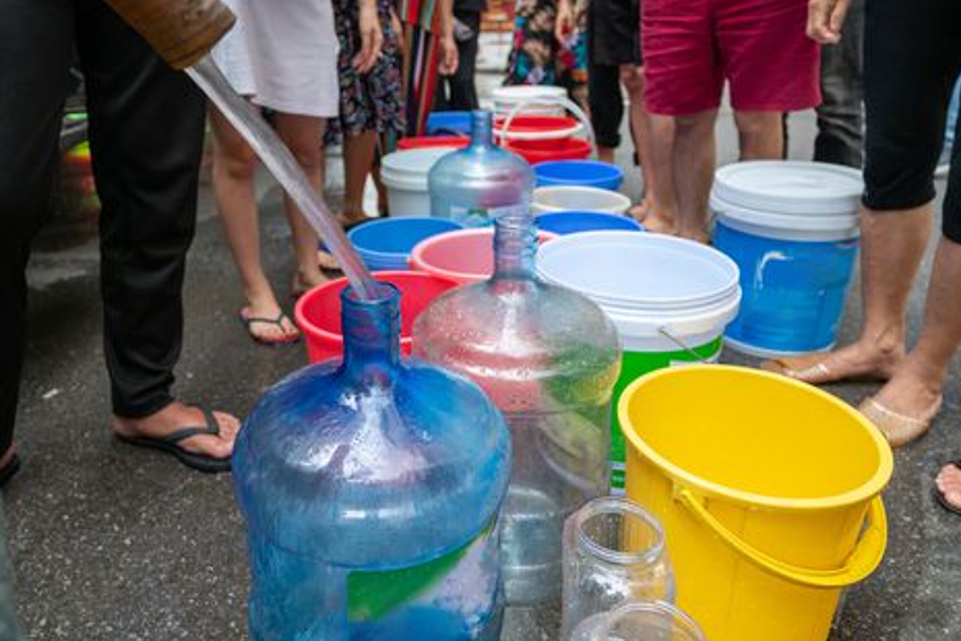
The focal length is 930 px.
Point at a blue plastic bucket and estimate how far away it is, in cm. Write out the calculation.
Location: (788, 251)
Opposite edges: (788, 162), (788, 354)
Span in the image = 354 - 162 = 192 px
Actual span ≈ 34.4 cm
Distance from the camera = focal length · actual span / span in the image = 930 · 34.4 / 192 = 166.6 cm
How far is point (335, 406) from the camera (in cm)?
85.2
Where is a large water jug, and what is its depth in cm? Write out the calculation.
Location: (534, 395)
Opposite edges: (505, 218), (559, 594)
Span in the image = √((559 - 505)² + (594 - 218)²) = 380 px
Actual span ≈ 47.0 cm
Distance from the camera = focal length · actual span / span in the image = 930 · 47.0 / 380 = 115.0 cm
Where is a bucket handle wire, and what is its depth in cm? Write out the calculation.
Location: (802, 573)
Opposite edges: (674, 501), (881, 559)
Span in the image = √((881 - 674)² + (559 - 501)²) = 215 px
Actual span ≈ 21.6 cm
Distance from the camera = focal length · actual span / span in the image = 930 · 21.6 / 215 = 93.4 cm
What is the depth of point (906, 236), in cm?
148.7
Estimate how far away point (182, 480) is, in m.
1.312
